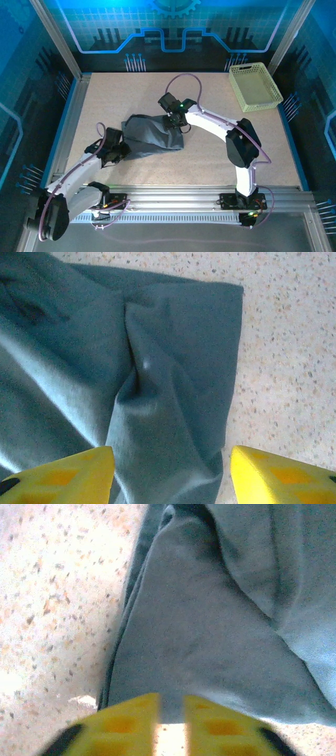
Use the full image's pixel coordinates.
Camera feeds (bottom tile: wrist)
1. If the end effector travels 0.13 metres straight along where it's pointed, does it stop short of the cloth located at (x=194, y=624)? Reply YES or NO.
NO
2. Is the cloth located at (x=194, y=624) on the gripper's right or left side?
Right, I think.
